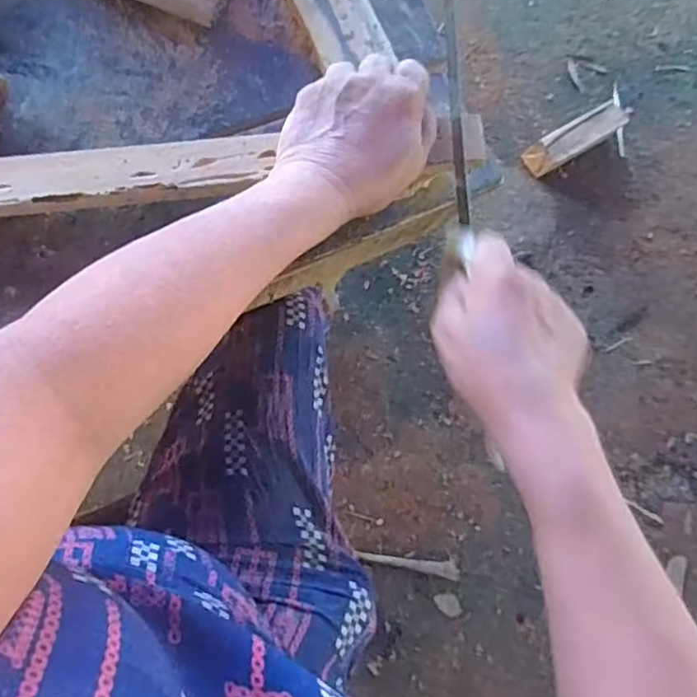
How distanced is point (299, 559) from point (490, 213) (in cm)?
93.0

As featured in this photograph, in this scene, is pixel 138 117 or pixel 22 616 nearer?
pixel 22 616

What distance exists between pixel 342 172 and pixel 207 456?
0.25 meters

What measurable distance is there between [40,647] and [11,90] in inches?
14.42

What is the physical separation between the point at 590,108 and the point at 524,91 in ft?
0.44

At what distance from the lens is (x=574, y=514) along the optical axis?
0.32 m

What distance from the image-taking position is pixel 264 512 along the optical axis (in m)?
0.47

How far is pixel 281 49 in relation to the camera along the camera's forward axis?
43.4cm

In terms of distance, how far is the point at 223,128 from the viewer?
422 millimetres

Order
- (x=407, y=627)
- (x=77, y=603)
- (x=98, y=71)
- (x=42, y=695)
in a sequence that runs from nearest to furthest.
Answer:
(x=42, y=695)
(x=77, y=603)
(x=98, y=71)
(x=407, y=627)

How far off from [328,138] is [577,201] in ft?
3.32

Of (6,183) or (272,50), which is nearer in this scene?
(6,183)

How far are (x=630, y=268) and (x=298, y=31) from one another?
3.279 feet

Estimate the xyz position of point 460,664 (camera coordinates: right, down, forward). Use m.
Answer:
(0.161, 0.499, 1.113)

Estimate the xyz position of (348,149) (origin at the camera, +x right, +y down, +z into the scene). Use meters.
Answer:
(-0.003, -0.118, 0.361)

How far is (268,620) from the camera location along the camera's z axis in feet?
1.39

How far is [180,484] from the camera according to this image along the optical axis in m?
0.47

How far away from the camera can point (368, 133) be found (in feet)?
1.19

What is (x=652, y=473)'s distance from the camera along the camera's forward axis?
4.065 feet

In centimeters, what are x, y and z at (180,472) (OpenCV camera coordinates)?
(-13.4, 9.5, 48.1)

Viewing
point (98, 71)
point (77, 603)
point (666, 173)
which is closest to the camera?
point (77, 603)

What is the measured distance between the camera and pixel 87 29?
405 mm

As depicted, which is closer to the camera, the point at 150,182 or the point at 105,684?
the point at 105,684
